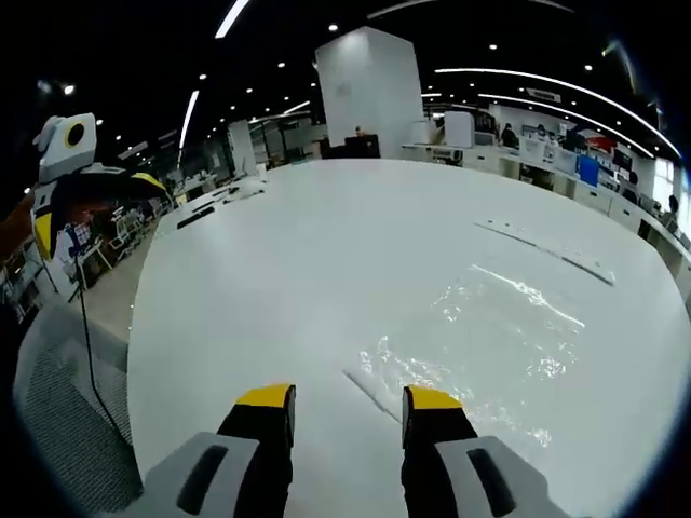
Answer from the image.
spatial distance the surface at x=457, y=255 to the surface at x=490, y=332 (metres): 0.14
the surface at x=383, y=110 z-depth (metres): 2.06
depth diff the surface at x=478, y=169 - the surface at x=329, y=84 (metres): -0.42
